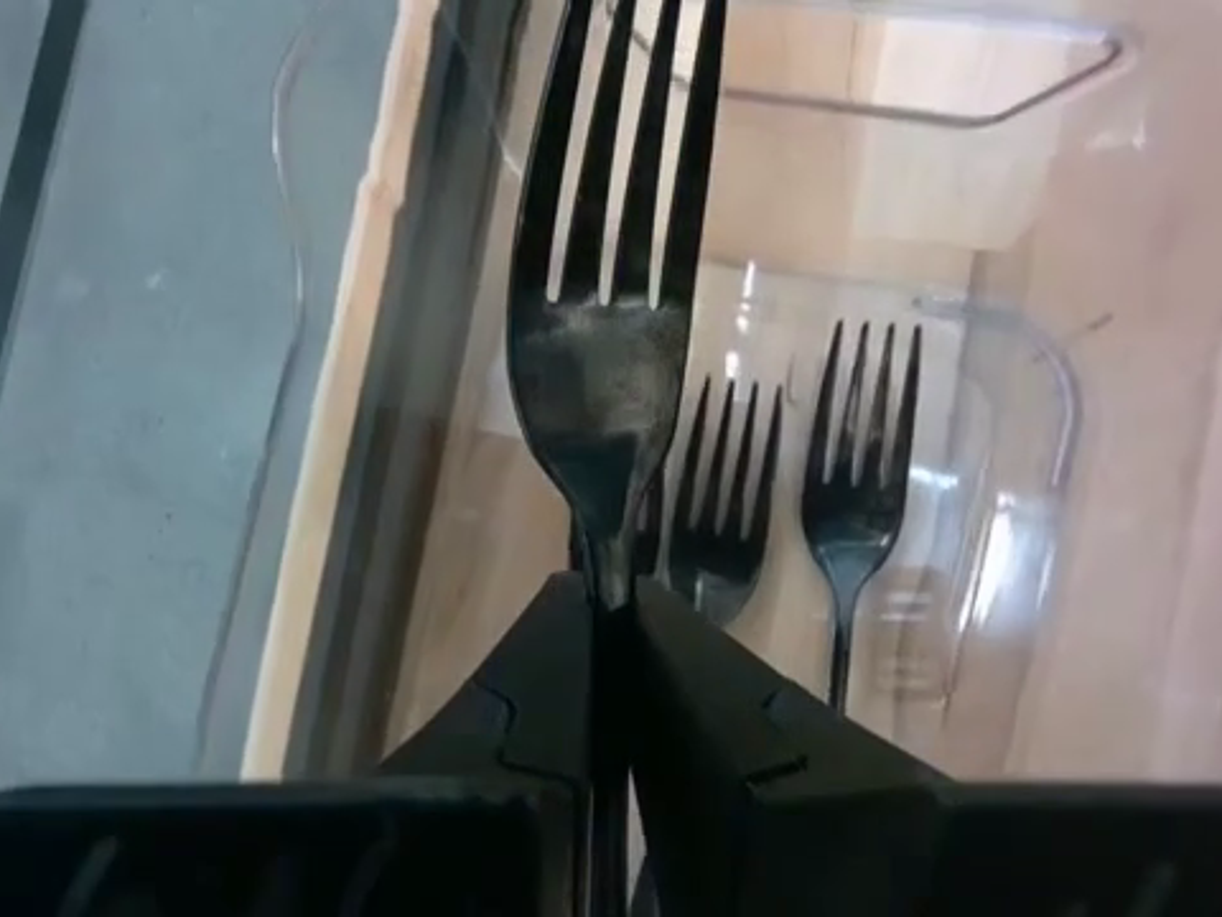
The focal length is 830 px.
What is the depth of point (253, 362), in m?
1.24
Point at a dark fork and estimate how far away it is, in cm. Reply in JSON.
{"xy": [854, 508], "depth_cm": 20.1}
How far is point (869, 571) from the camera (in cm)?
20.0
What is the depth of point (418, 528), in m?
0.23
